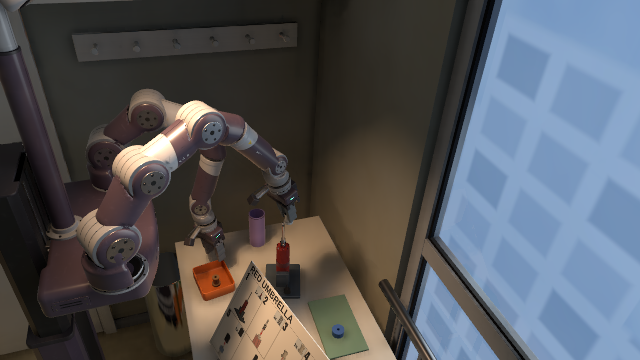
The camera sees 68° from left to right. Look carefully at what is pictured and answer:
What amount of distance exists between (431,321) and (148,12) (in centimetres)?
184.8

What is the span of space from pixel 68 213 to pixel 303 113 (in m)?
1.053

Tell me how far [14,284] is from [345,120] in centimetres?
109.3

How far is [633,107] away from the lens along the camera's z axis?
46.42 inches

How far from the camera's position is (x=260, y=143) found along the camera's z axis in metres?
1.169

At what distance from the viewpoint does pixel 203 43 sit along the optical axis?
5.416 ft

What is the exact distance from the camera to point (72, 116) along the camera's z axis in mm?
1658

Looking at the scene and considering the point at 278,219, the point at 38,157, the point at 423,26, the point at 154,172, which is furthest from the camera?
the point at 278,219

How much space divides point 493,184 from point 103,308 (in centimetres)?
178.4

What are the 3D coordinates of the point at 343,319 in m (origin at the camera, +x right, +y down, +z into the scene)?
(0.075, 0.444, 1.505)

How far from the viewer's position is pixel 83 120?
1.679 meters

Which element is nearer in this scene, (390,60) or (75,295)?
(75,295)

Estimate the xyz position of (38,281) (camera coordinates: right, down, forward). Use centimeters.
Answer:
(-66.2, 23.9, 111.2)

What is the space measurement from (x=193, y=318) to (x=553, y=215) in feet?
3.853

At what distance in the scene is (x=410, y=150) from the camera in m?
1.278

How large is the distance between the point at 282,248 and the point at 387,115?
0.538m

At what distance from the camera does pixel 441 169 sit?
3.956 ft

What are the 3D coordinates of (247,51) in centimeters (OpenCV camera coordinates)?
(-26.7, -47.3, 174.0)

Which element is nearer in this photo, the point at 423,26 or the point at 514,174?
the point at 423,26

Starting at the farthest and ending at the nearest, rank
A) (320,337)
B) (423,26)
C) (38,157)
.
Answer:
1. (320,337)
2. (423,26)
3. (38,157)

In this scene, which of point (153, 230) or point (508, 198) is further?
point (508, 198)

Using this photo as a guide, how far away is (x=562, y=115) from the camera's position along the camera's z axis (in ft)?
4.557

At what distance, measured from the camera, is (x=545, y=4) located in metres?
1.385
